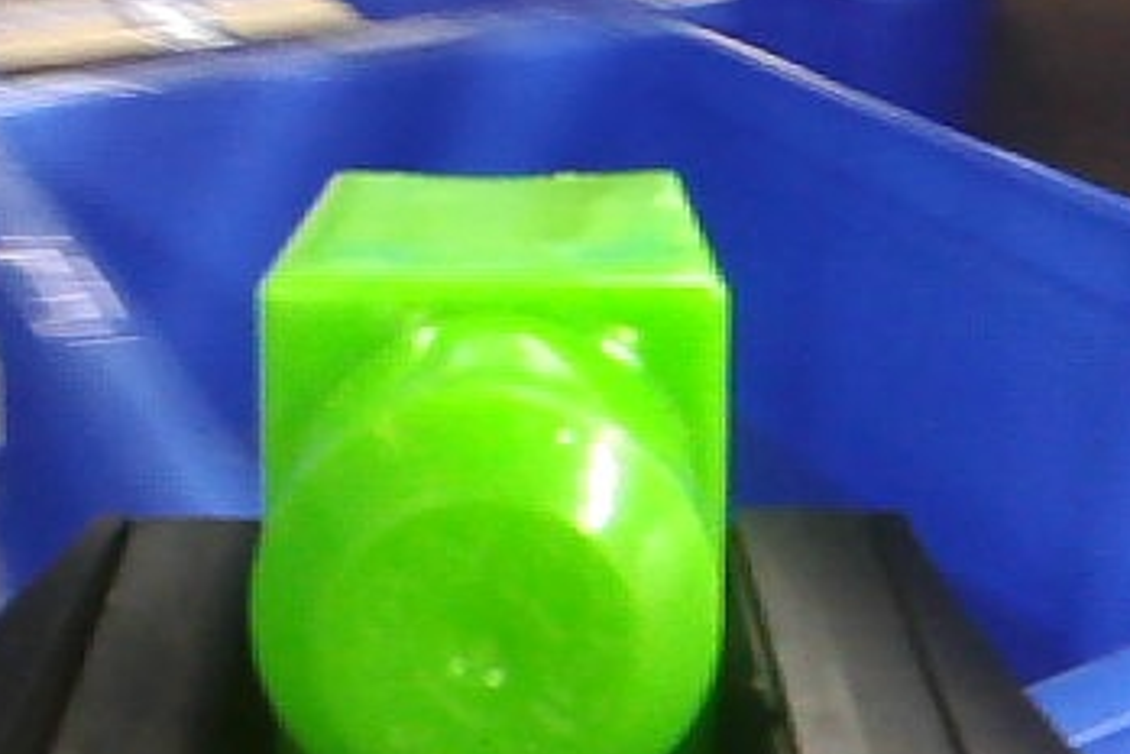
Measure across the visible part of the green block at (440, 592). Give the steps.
Real span ≈ 2.8 cm
Edges: (254, 592), (720, 592)
Span in the image = 720 − 254 = 466 px
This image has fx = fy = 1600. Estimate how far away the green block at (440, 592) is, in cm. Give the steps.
Depth = focal length × real span / span in the image = 1600 × 2.8 / 466 = 9.6 cm
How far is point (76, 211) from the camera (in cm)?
59.9
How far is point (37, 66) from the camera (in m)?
0.921
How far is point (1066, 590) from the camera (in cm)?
54.0
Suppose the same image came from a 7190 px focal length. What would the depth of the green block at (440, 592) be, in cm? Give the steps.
Depth = focal length × real span / span in the image = 7190 × 2.8 / 466 = 43.2 cm
